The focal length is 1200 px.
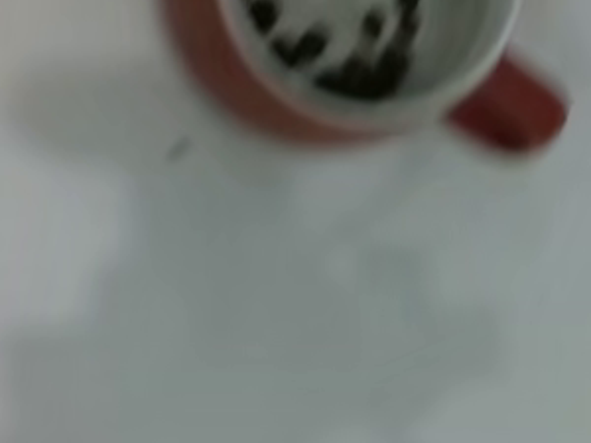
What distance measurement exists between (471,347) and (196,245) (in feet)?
0.326

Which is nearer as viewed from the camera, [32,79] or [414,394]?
[32,79]

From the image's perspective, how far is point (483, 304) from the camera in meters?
0.398

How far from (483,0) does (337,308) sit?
119 mm

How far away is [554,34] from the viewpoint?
388mm

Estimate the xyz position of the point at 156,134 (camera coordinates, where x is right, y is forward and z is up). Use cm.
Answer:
(-4.2, 37.2, 2.6)

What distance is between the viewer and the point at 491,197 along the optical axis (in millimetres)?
394

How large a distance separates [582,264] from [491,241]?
0.034m

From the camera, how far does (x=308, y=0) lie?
34.5 cm

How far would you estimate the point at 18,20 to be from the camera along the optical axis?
36.6cm

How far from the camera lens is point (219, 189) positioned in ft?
1.240

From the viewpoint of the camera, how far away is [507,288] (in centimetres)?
39.9

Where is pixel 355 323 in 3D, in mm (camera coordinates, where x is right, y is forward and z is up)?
(20, 392, -34)

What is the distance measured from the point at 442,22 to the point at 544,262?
10.6 centimetres

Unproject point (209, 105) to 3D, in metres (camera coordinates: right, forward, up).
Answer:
(-0.026, 0.374, 0.036)

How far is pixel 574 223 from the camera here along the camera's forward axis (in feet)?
1.313

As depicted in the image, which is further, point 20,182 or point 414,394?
point 414,394

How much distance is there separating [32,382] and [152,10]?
120 mm

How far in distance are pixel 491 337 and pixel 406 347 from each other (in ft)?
0.098

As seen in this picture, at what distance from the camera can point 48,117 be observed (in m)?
0.368
